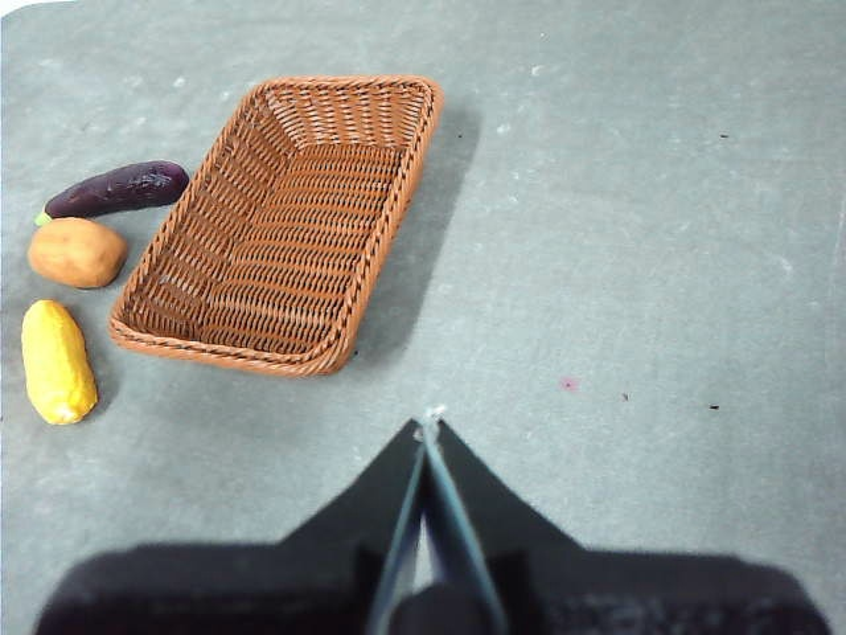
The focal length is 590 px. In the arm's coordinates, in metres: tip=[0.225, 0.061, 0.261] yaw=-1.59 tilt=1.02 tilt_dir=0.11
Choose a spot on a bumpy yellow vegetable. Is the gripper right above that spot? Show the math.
Bumpy yellow vegetable: pixel (57, 361)
Spot straight below the gripper: (514, 626)
Offset right in the picture ≈ -0.332 m
Offset up in the picture ≈ 0.183 m
Picture right, in the arm's axes = (cos(yaw), sin(yaw)) = (cos(-1.59), sin(-1.59)) = (-0.019, -1.000)
Picture up, in the arm's axes = (-sin(yaw), cos(yaw)) = (1.000, -0.019)
Move = offset right × picture right + offset up × picture up = -0.332 × (-0.019, -1.000) + 0.183 × (1.000, -0.019) = (0.189, 0.329) m
Target = tip + move = (0.225, 0.061) + (0.189, 0.329) = (0.414, 0.390) m
Distance to move = √(0.189² + 0.329²) = 0.379 m
Lined up (within 0.02 m)? 0.379 ≥ 0.02, so no
